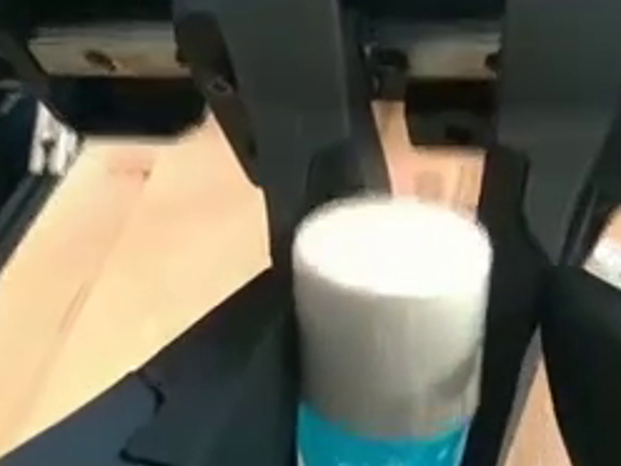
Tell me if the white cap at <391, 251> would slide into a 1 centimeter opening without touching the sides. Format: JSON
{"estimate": false}
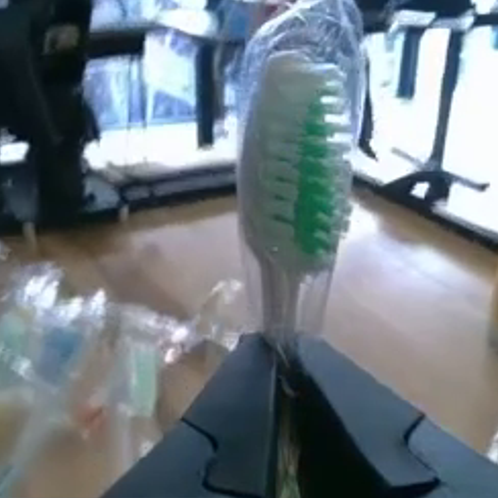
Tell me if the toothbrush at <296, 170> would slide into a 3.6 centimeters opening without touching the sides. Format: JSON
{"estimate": true}
